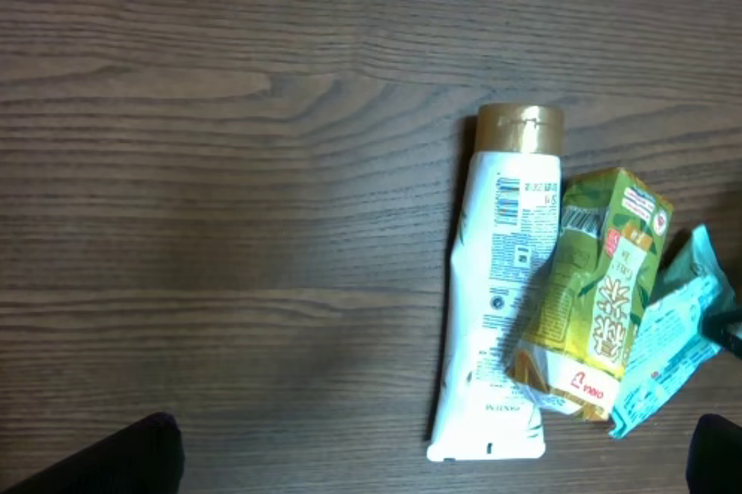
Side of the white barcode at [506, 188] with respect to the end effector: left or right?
Right, no doubt.
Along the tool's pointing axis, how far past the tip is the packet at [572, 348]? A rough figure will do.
Around 13 centimeters to go.
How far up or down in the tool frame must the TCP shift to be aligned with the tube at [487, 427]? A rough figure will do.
It's 14 centimeters down.
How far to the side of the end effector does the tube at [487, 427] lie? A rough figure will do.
4 centimeters right, approximately.
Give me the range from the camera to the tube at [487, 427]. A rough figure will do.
Its depth is about 29 centimeters.
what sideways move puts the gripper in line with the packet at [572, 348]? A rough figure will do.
Approximately 7 centimeters right.
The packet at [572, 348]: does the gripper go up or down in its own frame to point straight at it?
You'd move down.
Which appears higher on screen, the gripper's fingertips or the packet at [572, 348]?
In the image, the packet at [572, 348] appears higher than the gripper's fingertips.
